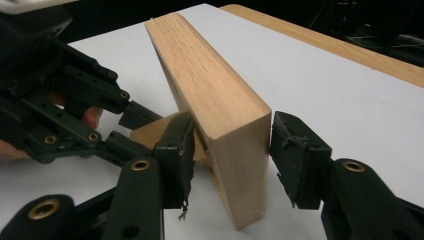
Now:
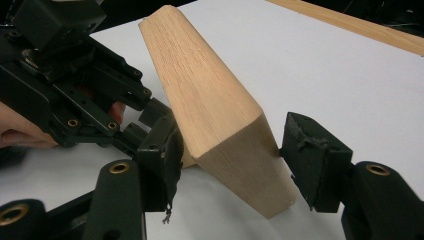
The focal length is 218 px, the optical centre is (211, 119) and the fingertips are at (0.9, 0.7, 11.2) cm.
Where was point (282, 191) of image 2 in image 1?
[259, 198]
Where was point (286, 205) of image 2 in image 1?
[257, 217]
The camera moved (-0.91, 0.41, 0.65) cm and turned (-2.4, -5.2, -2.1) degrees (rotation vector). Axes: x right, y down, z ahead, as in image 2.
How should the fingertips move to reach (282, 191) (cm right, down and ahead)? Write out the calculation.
Same point in image 1: (259, 198)
Lens distortion: small
Without the rotation = (259, 198) rotated by (2.4, 5.2, 2.1) degrees = (277, 192)
Shift in x = 277 - 282 = -5 px, too small to triangulate
Depth ≈ 12.6 cm
Right of the camera = (x - centre x) × depth / focal length = (282 - 211) × 12.6 / 218 = 4.1 cm
Down from the camera = (y - centre y) × depth / focal length = (191 - 119) × 12.6 / 218 = 4.2 cm
From the fingertips = (right, down, depth) - fingertips = (4.1, 4.2, 12.6) - (0.9, 0.7, 11.2) = (3.2, 3.5, 1.4) cm
If I closed now, would that point be between the fingertips? no
